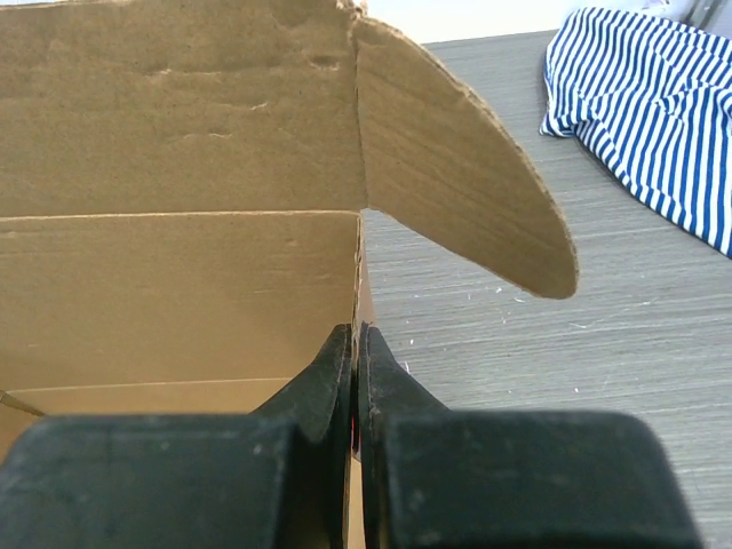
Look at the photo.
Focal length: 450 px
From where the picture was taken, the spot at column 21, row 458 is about 0.033 meters away.
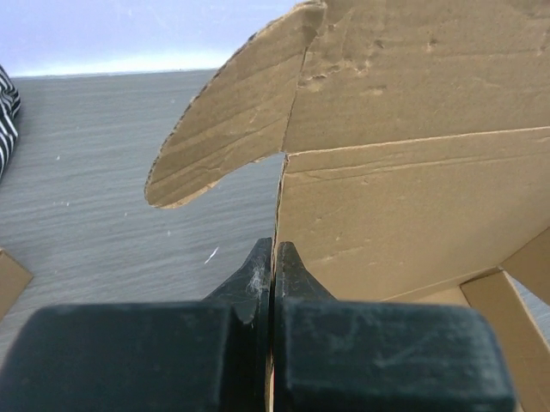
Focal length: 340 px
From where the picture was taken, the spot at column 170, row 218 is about 0.391 meters away.
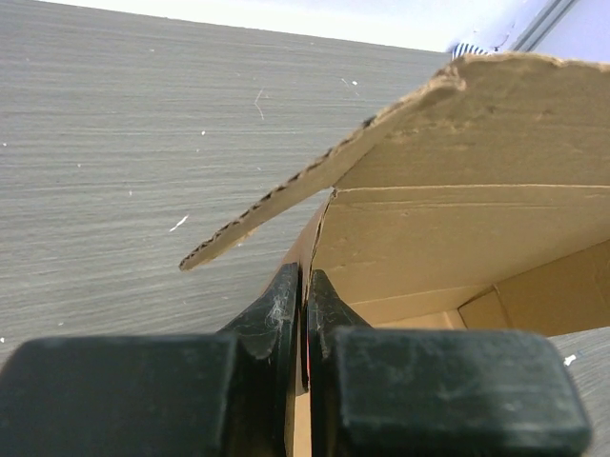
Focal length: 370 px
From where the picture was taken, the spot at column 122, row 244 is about 0.329 meters away.
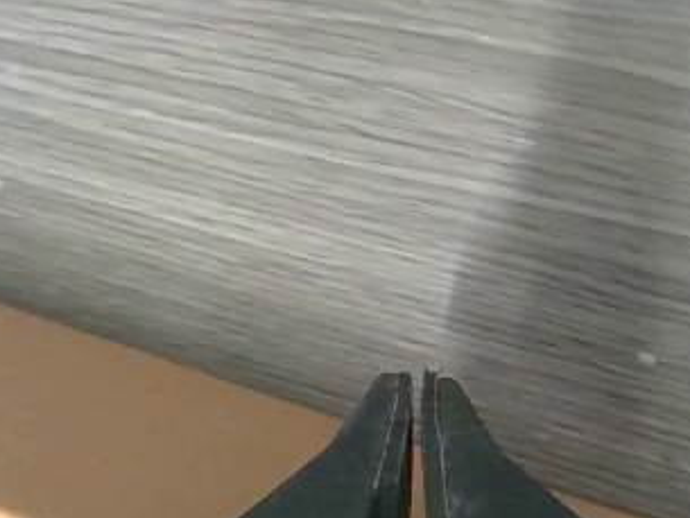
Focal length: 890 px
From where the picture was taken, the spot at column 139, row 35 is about 0.190 meters away.
